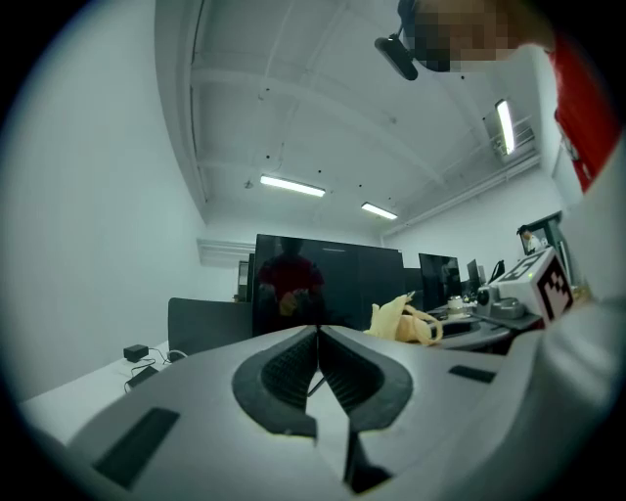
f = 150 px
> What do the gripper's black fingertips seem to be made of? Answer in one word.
Rubber
> Guess how far the point at (252, 329) is from the lens. Use meters. No need to be exact.
roughly 0.4 meters
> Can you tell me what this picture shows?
A fisheye view past closed black gripper jaws shows a white-walled room with dark monitors, a pale yellow item on a desk, ceiling lights and a person in red leaning in from the upper right.
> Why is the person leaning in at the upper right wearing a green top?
The person's top is actually red, not green.
> I want to know how far the monitor located at (328, 285) is from the camera. Use meters. No need to be exact.
roughly 0.5 meters
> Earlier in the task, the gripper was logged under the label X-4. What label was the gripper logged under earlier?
It was X-4.
> Could you check which is nearer to the camera, the point at (194, 175) or the point at (424, 340)?
the point at (424, 340)
